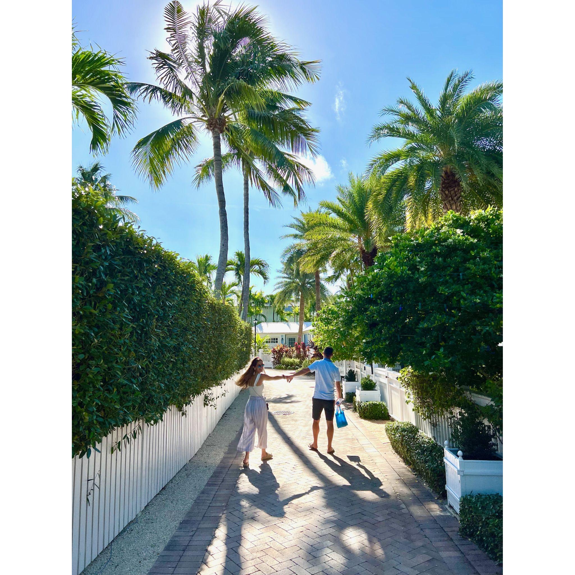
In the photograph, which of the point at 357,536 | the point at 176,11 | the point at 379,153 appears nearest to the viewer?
the point at 357,536

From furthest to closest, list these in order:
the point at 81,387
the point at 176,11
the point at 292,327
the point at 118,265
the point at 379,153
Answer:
the point at 292,327
the point at 379,153
the point at 176,11
the point at 118,265
the point at 81,387

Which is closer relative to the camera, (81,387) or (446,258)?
(81,387)

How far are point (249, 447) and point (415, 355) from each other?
3696 millimetres

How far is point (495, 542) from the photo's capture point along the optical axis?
11.9 feet

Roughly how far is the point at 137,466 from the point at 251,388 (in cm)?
308

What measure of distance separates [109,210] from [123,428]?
2260mm

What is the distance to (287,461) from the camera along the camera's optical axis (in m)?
7.21

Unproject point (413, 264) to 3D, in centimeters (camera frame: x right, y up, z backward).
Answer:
(167, 30, -515)

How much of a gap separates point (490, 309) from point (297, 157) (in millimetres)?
12020

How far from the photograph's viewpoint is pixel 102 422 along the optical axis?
316cm

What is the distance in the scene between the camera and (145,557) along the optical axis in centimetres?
378

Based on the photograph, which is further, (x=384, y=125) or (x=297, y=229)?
(x=297, y=229)

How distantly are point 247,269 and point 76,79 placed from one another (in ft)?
48.2

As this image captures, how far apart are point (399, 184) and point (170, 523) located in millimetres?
11234

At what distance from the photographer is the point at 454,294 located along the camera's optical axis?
15.3 feet

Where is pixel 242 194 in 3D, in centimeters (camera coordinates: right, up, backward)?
(-237, 488, -2048)

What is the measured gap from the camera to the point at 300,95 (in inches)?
522

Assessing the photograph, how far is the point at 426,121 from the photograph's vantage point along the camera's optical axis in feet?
38.0

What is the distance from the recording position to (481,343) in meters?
4.50

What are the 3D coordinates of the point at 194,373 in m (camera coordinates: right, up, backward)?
(-1.62, -1.48, -6.74)

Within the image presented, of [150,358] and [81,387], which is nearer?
[81,387]

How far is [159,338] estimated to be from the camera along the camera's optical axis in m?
4.69
